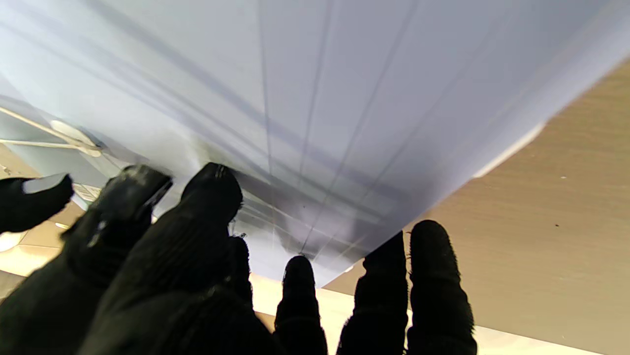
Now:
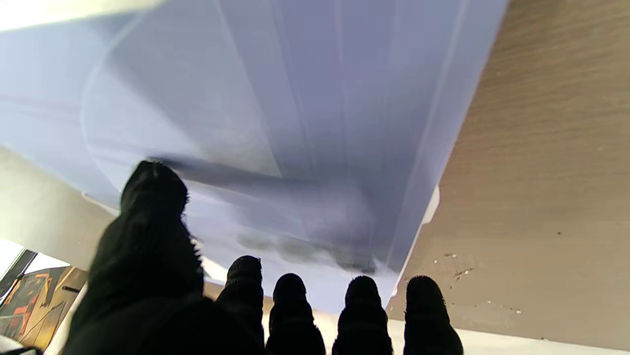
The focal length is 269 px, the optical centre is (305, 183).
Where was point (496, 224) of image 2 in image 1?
[495, 204]
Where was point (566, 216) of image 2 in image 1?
[585, 205]
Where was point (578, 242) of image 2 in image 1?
[568, 238]
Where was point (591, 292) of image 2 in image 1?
[532, 288]
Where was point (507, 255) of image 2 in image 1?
[479, 242]
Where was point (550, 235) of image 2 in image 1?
[545, 227]
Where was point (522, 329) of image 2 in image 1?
hidden
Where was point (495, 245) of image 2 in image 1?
[475, 229]
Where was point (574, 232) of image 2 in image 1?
[575, 226]
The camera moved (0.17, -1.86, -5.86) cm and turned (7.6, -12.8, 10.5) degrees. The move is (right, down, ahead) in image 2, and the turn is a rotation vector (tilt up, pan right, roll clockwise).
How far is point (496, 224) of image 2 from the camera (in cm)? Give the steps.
In image 1: (495, 204)
Lens distortion: small
Without the rotation = (495, 204) rotated by (-7.6, 12.8, -10.5) degrees = (612, 199)
Disparity in x = 612 - 496 = 116 px
Pixels from centre = 612 - 305 = 307 px
Depth = (focal length * move right - pixels from centre * move ahead) / disparity = (269 * 0.17 - 307 * (-5.86)) / 116 = (45.73 - (-1799.02)) / 116 = 1844.75 / 116 = 15.9 cm
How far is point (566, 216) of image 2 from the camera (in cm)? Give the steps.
In image 1: (585, 205)
Lens distortion: small
Without the rotation = (585, 205) rotated by (-7.6, 12.8, -10.5) degrees = (758, 178)
Disparity in x = 758 - 566 = 192 px
Pixels from centre = 758 - 305 = 453 px
Depth = (focal length * move right - pixels from centre * move ahead) / disparity = (269 * 0.17 - 453 * (-5.86)) / 192 = (45.73 - (-2654.58)) / 192 = 2700.31 / 192 = 14.1 cm
